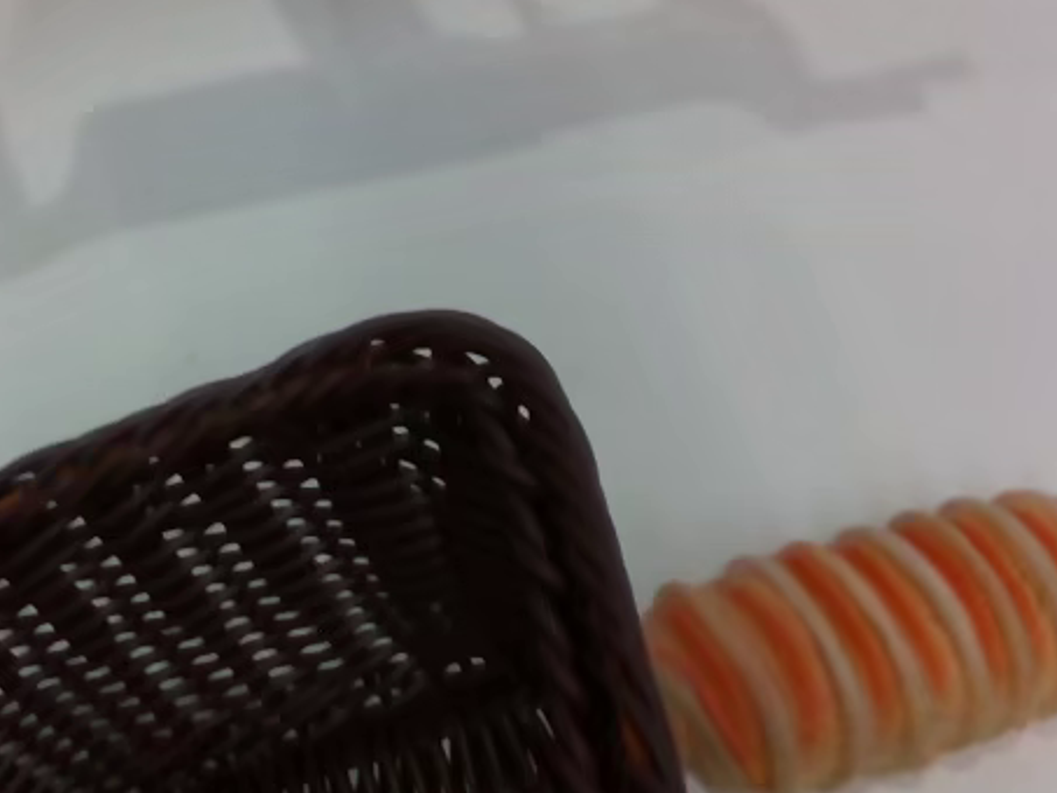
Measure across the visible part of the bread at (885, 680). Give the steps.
Real size: about 6.0 cm
Opposite edges: (844, 532), (910, 770)
Size in the image = sqrt((910 - 844)^2 + (770 - 532)^2) = 247 px
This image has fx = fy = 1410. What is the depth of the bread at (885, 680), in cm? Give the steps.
Distance = focal length * real size / size in the image = 1410 * 6.0 / 247 = 34.3 cm
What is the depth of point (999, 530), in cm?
35.5
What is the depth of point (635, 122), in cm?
47.6
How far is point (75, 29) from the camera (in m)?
0.49
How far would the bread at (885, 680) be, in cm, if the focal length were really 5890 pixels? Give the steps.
Distance = focal length * real size / size in the image = 5890 * 6.0 / 247 = 143.1 cm
